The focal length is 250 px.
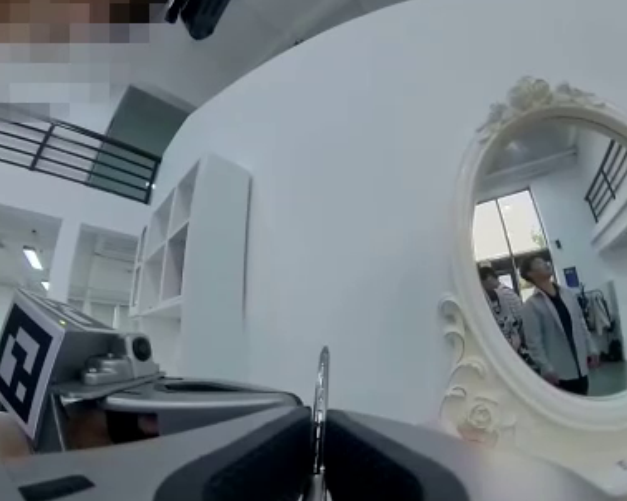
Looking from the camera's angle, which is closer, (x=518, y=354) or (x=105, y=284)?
(x=518, y=354)

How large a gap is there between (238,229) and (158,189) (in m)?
2.652

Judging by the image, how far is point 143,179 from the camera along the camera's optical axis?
3277 millimetres

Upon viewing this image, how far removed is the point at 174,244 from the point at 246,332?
521 mm

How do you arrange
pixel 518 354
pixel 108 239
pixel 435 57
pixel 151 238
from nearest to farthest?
pixel 518 354 → pixel 435 57 → pixel 151 238 → pixel 108 239

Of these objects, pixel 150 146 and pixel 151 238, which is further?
pixel 150 146

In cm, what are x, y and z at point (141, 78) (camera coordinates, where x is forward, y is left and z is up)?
(336.2, 283.0, 290.5)

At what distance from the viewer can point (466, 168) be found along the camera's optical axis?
19.14 inches

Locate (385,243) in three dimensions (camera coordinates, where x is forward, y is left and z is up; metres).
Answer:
(0.626, -0.184, 0.021)

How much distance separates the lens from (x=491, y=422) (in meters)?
0.322

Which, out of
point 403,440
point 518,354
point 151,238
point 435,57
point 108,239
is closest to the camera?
point 403,440

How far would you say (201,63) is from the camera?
3.705m

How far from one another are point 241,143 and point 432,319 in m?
1.418

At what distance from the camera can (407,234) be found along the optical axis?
593 mm

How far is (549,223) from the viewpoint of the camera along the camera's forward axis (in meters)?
0.383

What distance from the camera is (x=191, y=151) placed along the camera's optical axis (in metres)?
2.242

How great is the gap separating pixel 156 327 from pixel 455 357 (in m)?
1.278

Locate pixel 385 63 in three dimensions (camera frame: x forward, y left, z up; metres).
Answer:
(0.819, -0.258, 0.705)

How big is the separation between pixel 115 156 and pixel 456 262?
4384 millimetres

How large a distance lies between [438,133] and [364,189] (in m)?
0.258

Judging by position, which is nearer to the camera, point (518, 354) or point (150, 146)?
point (518, 354)

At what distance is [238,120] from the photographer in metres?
1.618

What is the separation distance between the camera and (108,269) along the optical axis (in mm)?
3096
